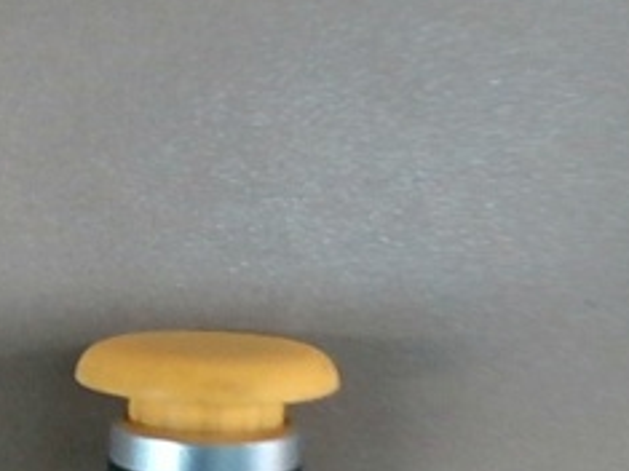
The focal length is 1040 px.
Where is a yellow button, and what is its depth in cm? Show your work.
Location: (191, 381)
Opposite edges: (84, 385), (338, 385)
Apparent size = 338 - 84 = 254 px
Physical size ≈ 4.0 cm
Depth = focal length · physical size / apparent size = 1040 · 4.0 / 254 = 16.4 cm
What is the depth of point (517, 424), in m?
0.177
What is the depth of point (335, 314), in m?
0.175
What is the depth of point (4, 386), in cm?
17.3
